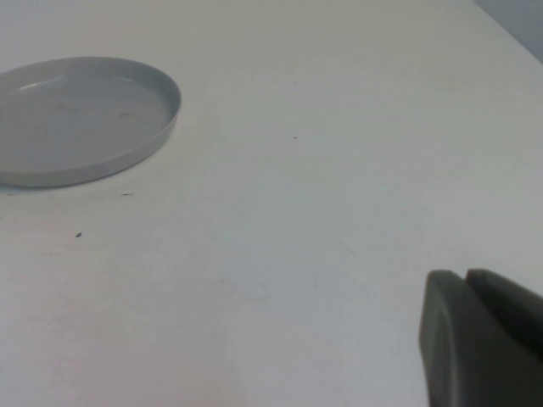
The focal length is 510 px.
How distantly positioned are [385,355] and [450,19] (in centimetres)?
49.9

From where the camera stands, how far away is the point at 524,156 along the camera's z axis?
1.397ft

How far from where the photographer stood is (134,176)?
392 mm

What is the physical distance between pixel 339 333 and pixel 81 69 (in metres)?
0.364

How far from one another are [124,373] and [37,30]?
1.512 feet

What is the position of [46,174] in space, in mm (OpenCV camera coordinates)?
(-160, -29, 372)

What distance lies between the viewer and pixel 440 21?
630mm

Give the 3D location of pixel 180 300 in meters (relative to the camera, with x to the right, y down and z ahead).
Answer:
(-0.053, 0.051, 0.305)

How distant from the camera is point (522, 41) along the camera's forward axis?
636mm

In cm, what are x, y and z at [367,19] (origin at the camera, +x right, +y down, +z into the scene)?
(11.8, -23.6, 62.8)

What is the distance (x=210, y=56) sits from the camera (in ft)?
1.785

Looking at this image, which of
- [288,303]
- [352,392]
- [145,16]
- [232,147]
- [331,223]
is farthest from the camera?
[145,16]

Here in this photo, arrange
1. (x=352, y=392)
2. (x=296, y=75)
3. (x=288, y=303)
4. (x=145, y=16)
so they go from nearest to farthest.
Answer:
1. (x=352, y=392)
2. (x=288, y=303)
3. (x=296, y=75)
4. (x=145, y=16)

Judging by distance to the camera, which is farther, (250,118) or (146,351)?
(250,118)

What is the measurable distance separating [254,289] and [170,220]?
0.278 feet

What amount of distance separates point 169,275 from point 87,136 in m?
0.171

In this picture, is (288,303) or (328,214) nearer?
(288,303)

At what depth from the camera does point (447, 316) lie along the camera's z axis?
9.5 cm

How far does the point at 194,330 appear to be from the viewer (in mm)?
290

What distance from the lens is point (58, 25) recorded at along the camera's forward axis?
592 mm

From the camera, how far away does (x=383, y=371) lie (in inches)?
10.81

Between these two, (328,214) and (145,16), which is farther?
(145,16)

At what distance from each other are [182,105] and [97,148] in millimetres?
94
